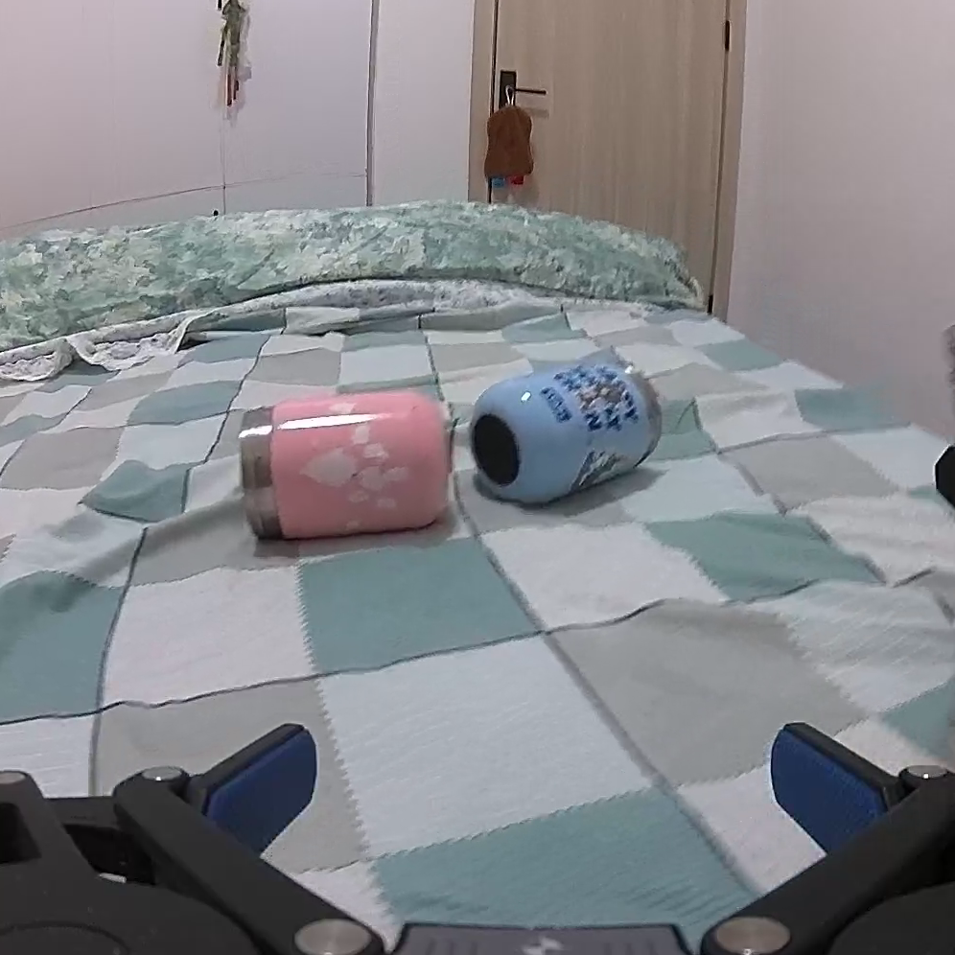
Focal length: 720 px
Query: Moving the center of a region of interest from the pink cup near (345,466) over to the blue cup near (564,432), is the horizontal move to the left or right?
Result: Right.
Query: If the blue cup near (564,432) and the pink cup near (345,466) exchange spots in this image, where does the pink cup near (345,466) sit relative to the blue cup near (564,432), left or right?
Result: Right.
